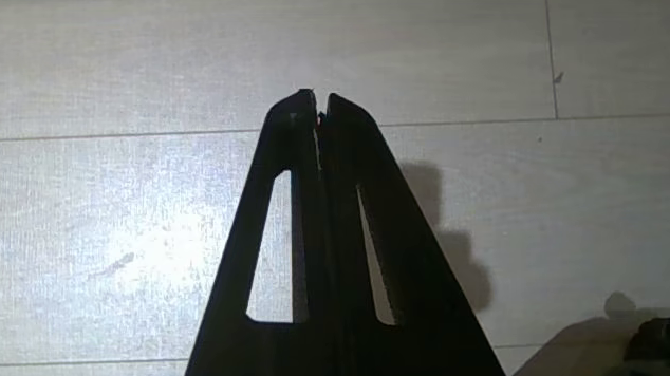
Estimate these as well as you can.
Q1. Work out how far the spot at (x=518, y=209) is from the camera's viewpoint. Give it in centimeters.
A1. Approximately 62.7 centimeters

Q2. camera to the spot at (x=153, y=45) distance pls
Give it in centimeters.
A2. Approximately 60.0 centimeters

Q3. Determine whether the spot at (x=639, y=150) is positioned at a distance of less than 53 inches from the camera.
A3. Yes

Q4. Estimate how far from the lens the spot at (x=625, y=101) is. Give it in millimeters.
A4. Approximately 641 millimeters

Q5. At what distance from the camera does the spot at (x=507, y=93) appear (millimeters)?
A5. Approximately 631 millimeters

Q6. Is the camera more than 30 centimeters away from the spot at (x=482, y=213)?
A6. Yes

